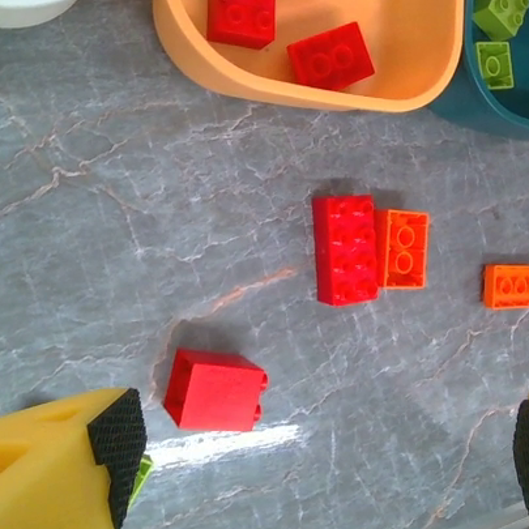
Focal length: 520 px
[request] What's the actual width across the glossy red brick @ (x=345, y=222)? Roughly is fine. Reply in plain English.
[reply] Close to 0.04 metres.
[request] Compute the real length of the glossy red brick @ (x=345, y=222). Roughly is fine. Reply in plain English.
[reply] It's 0.06 metres long.
